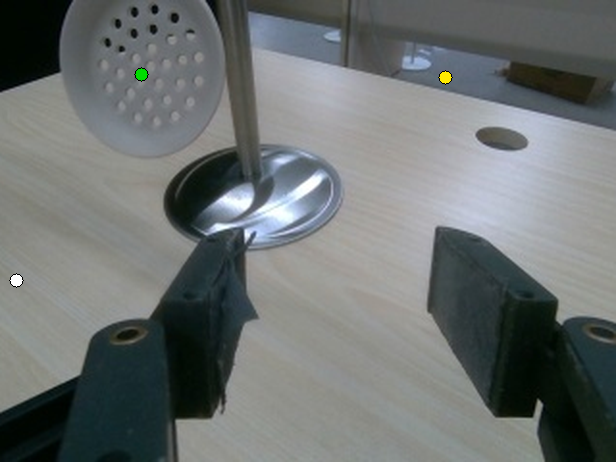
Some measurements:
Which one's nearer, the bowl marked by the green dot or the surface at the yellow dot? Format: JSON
{"result": "bowl marked by the green dot"}
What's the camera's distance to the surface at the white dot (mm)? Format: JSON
{"result_mm": 280}
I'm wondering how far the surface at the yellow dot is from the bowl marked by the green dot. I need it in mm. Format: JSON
{"result_mm": 2139}
